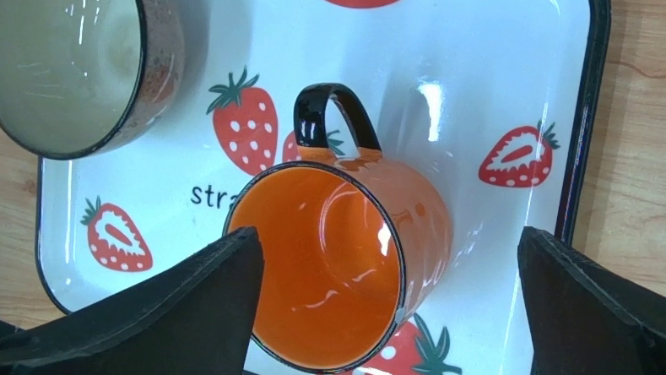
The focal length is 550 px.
The distance from the camera to the orange mug at column 346, row 296 is 29.0 centimeters.
Relative to the gripper, the orange mug at column 346, row 296 is on the left.
